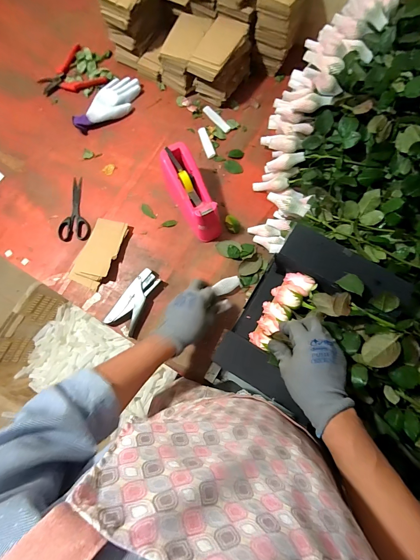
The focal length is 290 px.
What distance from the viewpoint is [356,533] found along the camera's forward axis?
0.791ft

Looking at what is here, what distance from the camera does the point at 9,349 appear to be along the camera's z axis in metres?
1.192

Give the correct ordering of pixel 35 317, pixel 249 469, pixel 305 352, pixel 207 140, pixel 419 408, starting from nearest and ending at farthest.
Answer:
pixel 249 469 → pixel 305 352 → pixel 419 408 → pixel 207 140 → pixel 35 317

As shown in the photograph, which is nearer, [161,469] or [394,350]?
[161,469]

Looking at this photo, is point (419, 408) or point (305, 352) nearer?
point (305, 352)

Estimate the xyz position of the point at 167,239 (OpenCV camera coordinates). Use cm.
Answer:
(-10.2, -9.7, 69.7)

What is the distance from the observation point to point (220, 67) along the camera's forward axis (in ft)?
2.220

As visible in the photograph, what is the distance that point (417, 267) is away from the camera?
0.515 m

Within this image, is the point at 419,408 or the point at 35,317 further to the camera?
the point at 35,317

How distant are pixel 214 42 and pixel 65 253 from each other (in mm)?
613

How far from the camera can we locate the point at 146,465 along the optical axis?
0.740ft

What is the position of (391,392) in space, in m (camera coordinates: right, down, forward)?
(0.278, 0.173, 0.444)

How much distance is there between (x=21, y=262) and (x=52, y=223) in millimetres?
118

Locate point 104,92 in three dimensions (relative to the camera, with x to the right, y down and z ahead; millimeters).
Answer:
(-283, -502, 776)

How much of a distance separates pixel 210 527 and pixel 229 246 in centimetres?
55.1

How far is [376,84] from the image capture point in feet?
1.803

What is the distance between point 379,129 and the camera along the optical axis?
57.0 cm

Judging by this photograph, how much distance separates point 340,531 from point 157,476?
0.501ft

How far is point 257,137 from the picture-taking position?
2.480 feet

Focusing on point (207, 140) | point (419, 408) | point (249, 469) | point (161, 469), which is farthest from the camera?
point (207, 140)

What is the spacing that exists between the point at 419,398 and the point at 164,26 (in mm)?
1035

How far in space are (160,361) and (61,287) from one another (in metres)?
0.351

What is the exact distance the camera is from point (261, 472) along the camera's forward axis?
0.261 m
